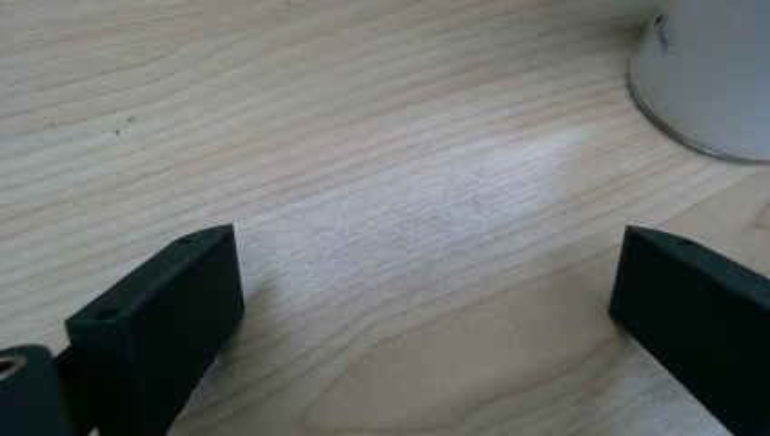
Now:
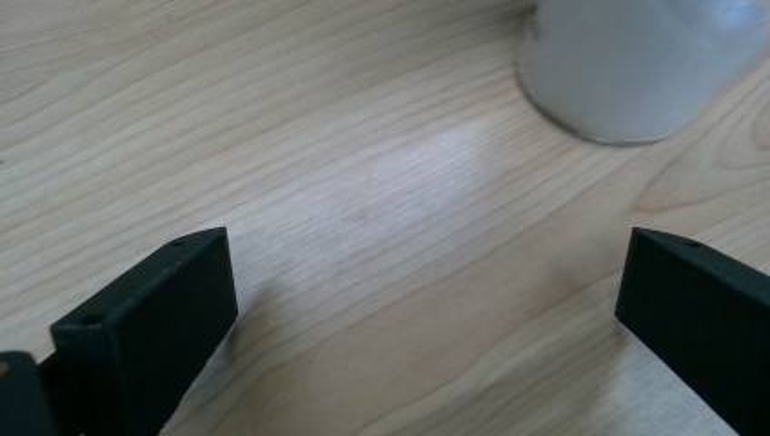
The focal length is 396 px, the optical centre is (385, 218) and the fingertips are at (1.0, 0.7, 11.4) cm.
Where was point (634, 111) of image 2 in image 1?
[751, 125]
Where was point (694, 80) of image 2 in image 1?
out of view
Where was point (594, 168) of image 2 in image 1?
[710, 181]
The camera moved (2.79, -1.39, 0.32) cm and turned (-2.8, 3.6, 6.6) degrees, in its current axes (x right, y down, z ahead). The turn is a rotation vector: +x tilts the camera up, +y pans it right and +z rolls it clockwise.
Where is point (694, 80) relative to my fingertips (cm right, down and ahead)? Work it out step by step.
Match in image 1: out of view, so can't triangulate
Estimated depth ≈ 12.2 cm
Right of the camera ≈ 9.7 cm
Down from the camera ≈ -4.3 cm
Offset = (right, down, depth) - fingertips = (9.7, -4.3, 12.2) - (1.0, 0.7, 11.4) = (8.7, -5.0, 0.8) cm
If I closed now, would that point be between the fingertips? no
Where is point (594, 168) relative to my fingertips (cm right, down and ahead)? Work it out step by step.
Match in image 1: (710, 181)
Lens distortion: small
Without the rotation = (710, 181) rotated by (2.8, -3.6, -6.6) degrees = (666, 129)
Parallax in x = 666 - 594 = 72 px
Pixels from centre = 666 - 385 = 281 px
Depth = (focal length × move right - pixels from centre × move ahead) / parallax = (396 × 2.79 - 281 × 0.32) / 72 = (1104.84 - 89.92) / 72 = 1014.92 / 72 = 14.1 cm
Right of the camera = (x - centre x) × depth / focal length = (594 - 385) × 14.1 / 396 = 7.4 cm
Down from the camera = (y - centre y) × depth / focal length = (168 - 218) × 14.1 / 396 = -1.8 cm
Offset = (right, down, depth) - fingertips = (7.4, -1.8, 14.1) - (1.0, 0.7, 11.4) = (6.4, -2.5, 2.7) cm
If I closed now, would that point be between the fingertips? no
